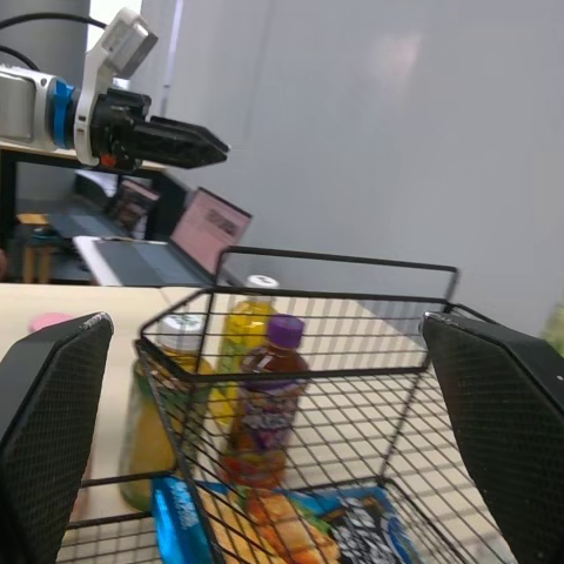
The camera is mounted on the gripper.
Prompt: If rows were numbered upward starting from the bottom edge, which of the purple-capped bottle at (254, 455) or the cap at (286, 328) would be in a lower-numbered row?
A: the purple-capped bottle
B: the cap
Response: A

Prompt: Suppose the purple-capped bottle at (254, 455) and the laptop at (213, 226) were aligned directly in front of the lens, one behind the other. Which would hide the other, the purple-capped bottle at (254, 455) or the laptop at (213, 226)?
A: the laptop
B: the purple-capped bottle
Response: B

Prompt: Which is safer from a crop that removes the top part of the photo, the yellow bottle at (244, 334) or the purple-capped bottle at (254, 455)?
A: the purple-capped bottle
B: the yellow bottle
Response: A

